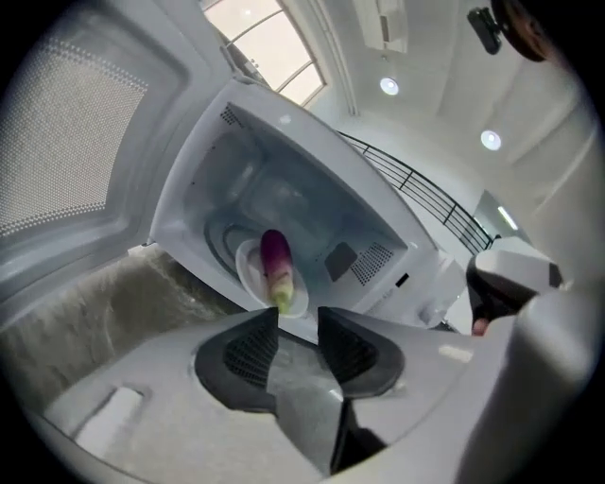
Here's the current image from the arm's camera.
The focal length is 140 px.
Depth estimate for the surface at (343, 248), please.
About 319 mm from the camera.
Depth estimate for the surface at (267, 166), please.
About 363 mm from the camera.
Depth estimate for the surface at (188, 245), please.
About 155 mm from the camera.
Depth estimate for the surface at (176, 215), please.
About 162 mm from the camera.
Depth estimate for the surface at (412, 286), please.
About 154 mm from the camera.
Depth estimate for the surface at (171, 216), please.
About 153 mm from the camera.
